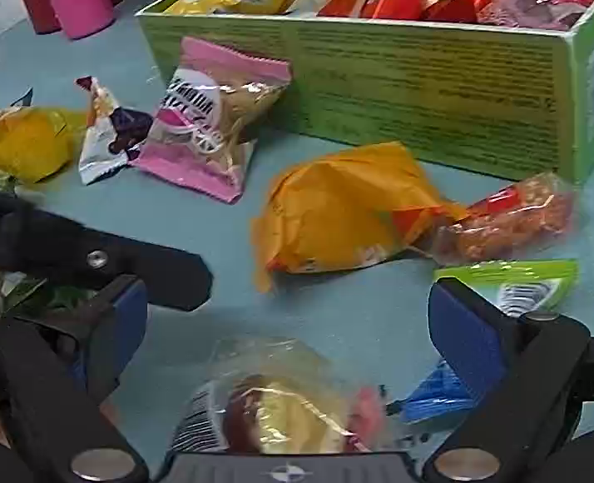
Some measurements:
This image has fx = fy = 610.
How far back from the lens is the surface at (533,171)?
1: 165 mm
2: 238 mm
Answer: 2
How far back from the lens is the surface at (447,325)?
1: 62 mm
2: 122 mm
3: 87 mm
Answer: 2
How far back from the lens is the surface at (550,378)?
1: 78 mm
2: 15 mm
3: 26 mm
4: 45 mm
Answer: 1
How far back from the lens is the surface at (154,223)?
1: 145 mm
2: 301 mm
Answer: 2
